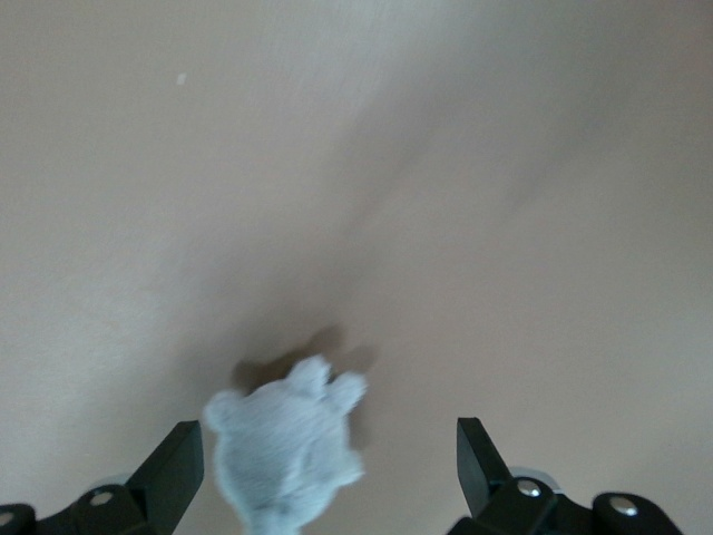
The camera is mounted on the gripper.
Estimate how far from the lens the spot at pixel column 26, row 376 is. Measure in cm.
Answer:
That's 28.6 cm.
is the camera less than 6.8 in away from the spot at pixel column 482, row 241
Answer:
No
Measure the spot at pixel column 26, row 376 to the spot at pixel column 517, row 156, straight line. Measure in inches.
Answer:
~14.0 in
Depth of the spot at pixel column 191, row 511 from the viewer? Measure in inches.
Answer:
That's 12.5 in.
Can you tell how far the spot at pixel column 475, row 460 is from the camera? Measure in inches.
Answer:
Somewhere near 4.8 in.
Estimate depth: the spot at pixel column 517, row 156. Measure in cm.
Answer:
27.4 cm from the camera.
